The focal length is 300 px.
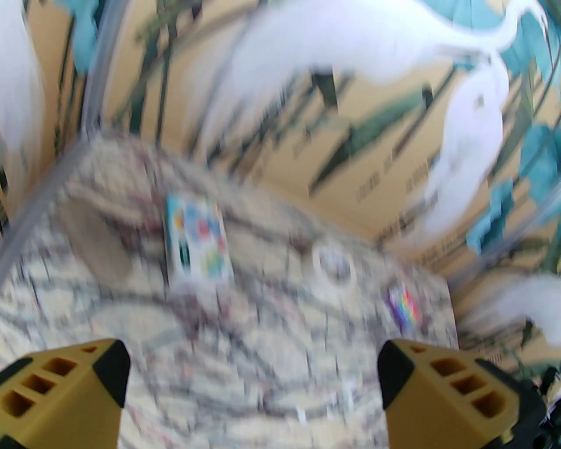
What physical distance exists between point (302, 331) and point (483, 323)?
2.276 feet

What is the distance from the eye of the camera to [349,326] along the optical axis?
529mm

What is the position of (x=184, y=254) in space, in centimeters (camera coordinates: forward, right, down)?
(40.0, -9.8, 5.4)

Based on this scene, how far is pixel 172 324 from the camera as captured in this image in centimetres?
38.5

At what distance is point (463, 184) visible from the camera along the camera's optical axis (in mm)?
580

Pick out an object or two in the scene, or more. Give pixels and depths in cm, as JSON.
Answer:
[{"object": "tape roll", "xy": [335, 265], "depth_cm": 57.3}]

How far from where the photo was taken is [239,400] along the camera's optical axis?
356mm

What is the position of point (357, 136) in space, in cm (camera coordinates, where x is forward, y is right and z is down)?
(54.2, 20.5, -15.7)

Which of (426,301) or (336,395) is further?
(426,301)

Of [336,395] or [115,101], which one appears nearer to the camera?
[336,395]

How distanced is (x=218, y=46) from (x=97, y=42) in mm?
235

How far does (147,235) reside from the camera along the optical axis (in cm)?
45.1

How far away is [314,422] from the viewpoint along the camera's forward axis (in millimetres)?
374

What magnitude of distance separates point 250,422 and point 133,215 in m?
0.377

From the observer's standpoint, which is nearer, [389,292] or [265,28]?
[265,28]

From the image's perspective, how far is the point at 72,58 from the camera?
363 millimetres

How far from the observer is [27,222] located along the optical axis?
1.192 feet

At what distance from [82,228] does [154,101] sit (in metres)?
0.306
